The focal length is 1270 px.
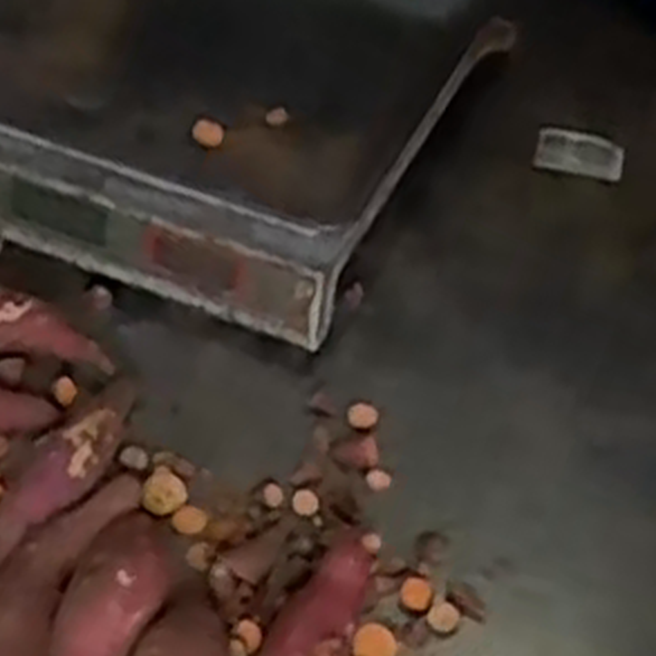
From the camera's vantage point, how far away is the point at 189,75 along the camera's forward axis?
754 mm

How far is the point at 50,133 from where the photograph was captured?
0.760 m

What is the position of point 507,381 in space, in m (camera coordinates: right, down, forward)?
(0.103, 0.031, 0.726)

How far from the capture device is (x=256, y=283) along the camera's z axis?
0.716 m

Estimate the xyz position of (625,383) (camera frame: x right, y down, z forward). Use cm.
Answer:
(17.2, 3.2, 72.5)

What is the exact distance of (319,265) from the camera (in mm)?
701

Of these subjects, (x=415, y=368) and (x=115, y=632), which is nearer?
(x=115, y=632)

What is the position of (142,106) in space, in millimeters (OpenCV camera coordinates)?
(-107, -128, 750)

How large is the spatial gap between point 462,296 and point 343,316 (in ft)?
0.252

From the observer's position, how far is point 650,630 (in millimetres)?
638

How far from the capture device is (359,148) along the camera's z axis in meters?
0.752

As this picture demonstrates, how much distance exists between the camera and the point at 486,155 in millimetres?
860

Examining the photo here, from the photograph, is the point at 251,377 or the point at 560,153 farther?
the point at 560,153

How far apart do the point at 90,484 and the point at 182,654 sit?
120 mm

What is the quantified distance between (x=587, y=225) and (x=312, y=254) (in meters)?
0.222

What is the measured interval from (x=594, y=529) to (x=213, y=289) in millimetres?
250

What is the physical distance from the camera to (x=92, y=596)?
0.599 meters

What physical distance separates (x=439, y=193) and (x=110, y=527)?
1.050 feet

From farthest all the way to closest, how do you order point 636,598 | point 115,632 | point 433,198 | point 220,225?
point 433,198 → point 220,225 → point 636,598 → point 115,632

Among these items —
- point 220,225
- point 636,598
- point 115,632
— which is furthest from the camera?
point 220,225

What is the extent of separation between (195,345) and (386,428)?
0.126 m

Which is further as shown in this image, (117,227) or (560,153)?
(560,153)

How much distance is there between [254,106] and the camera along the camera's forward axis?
29.36 inches
